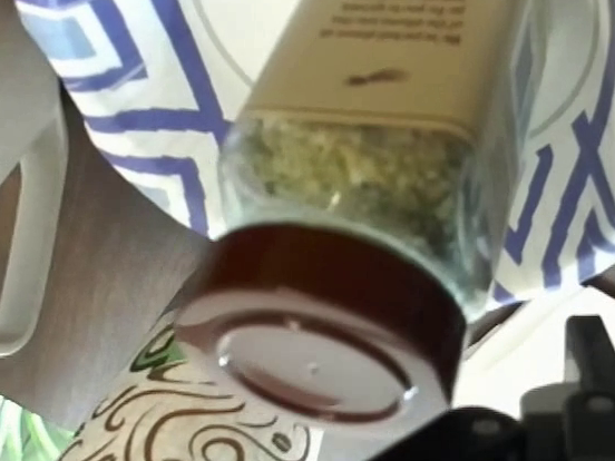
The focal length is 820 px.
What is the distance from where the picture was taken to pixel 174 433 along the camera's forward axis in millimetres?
247

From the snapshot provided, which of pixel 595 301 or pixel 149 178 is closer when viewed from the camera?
pixel 149 178

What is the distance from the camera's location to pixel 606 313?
0.858ft

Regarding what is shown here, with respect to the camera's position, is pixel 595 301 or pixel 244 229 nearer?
pixel 244 229

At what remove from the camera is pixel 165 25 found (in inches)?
7.81

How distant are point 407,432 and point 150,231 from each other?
22.1 centimetres

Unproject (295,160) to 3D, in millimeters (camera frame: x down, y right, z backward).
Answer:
(-10, -1, -126)

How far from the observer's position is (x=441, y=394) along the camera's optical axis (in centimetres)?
11.5

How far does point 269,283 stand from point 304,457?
0.169 m

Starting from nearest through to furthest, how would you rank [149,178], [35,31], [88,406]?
1. [35,31]
2. [149,178]
3. [88,406]

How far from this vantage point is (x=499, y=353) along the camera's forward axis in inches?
11.80

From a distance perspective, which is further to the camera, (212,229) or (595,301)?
(595,301)

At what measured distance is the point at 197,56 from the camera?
0.682 feet

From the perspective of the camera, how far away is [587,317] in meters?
0.157

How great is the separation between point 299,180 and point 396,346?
0.030m

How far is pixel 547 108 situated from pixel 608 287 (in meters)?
0.092

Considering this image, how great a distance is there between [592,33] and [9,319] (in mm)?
184

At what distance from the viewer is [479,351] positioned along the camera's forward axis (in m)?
0.304

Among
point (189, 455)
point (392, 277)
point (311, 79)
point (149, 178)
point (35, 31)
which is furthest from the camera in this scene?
point (189, 455)

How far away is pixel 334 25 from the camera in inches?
5.62

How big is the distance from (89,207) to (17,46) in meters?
0.095

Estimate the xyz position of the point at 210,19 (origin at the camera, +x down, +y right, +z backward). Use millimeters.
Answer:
(-50, -22, -204)

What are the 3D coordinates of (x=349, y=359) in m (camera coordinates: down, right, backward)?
(0.018, 0.006, -0.113)
